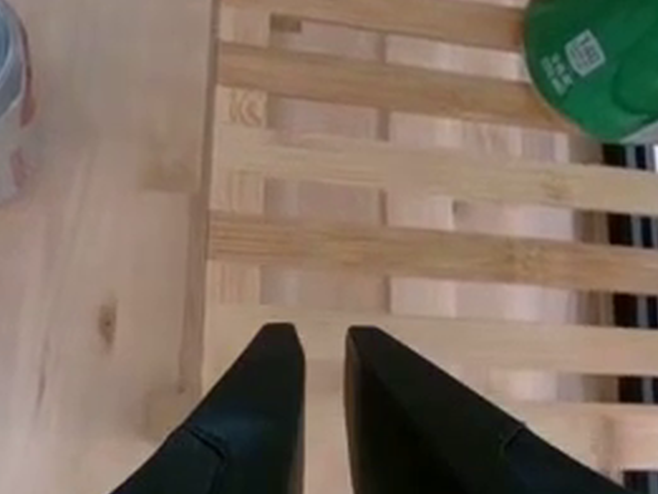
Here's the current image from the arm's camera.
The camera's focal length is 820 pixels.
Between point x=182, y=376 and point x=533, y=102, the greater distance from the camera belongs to point x=182, y=376.
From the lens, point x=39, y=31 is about 399 mm away.
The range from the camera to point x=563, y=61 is 254 mm.
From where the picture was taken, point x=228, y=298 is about 233 mm away.
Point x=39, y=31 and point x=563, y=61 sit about 266 mm from each other.
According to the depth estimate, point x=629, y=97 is 245 mm from the camera.
